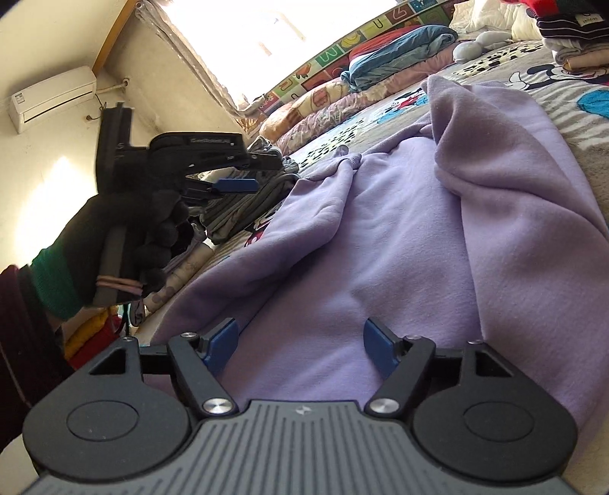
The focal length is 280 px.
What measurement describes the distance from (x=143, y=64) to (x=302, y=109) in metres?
1.618

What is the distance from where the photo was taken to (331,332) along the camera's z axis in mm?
164

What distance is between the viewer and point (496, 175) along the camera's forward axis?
10.2 cm

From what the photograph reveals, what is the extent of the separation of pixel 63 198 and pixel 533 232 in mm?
2141

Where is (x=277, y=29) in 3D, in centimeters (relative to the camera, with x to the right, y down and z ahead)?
(-15.2, -146.4, 138.8)

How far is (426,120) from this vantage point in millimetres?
316

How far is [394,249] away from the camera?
0.183 m

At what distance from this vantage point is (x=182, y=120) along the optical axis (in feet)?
6.440

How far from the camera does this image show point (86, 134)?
5.187 ft

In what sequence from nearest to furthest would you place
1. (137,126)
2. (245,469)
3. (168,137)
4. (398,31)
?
(245,469)
(168,137)
(398,31)
(137,126)

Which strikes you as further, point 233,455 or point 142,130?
point 142,130

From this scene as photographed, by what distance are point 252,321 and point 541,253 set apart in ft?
0.640

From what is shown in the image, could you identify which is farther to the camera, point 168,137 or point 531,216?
point 168,137

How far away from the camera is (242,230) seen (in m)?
0.627

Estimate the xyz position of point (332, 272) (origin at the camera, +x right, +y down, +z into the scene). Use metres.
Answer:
(0.024, 0.012, 0.214)

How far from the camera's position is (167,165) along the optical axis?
222mm

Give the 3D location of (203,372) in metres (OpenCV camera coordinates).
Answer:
(-0.027, 0.032, 0.070)

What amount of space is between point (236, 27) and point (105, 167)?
1.918 meters

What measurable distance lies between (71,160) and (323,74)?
6.007 ft

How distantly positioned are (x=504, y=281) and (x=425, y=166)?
0.600ft

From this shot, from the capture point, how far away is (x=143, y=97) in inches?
74.81

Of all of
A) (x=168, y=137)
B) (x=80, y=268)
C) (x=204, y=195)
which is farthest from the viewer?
(x=204, y=195)

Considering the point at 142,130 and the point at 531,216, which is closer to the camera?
the point at 531,216
